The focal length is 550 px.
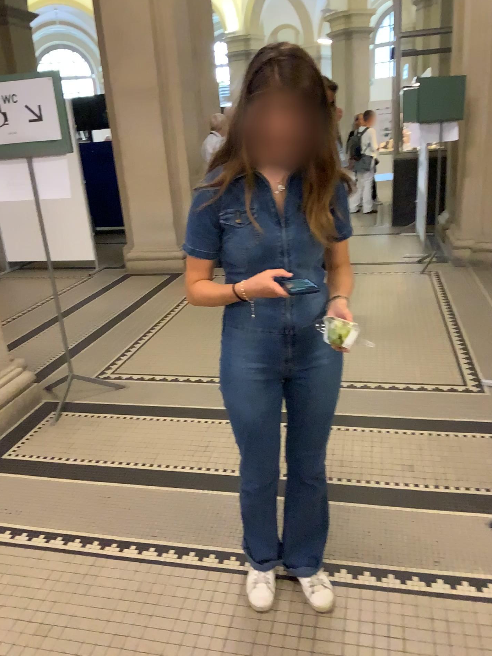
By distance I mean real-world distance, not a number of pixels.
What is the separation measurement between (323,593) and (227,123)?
1482 mm

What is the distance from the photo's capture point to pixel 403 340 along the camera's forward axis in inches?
152

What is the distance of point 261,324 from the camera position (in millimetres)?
1467

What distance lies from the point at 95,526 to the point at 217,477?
1.80ft

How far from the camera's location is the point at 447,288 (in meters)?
4.86

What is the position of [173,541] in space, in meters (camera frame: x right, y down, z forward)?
(-0.28, 0.82, 2.11)

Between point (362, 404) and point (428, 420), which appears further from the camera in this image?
point (362, 404)

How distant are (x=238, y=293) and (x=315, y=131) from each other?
438mm

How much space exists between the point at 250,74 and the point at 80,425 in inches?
89.7

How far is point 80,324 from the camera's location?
4.57 meters

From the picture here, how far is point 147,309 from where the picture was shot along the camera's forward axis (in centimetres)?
491

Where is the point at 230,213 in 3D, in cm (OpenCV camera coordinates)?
(-4, -29, 141)

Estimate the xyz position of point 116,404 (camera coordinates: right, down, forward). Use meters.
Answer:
(-0.76, 0.45, 3.23)

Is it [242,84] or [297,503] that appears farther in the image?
[297,503]

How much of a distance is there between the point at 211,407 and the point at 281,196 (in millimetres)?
1931

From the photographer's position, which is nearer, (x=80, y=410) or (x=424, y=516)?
(x=424, y=516)

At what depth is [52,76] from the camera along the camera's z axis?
2.78m

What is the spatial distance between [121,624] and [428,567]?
1.05 meters

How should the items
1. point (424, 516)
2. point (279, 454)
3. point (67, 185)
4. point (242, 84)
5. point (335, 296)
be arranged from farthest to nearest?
point (67, 185), point (424, 516), point (279, 454), point (335, 296), point (242, 84)

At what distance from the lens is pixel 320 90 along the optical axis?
1.27m

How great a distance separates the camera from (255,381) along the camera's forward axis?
1515mm

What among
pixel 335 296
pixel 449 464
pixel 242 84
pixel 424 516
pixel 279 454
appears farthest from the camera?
pixel 449 464

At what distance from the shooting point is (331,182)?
4.53 feet
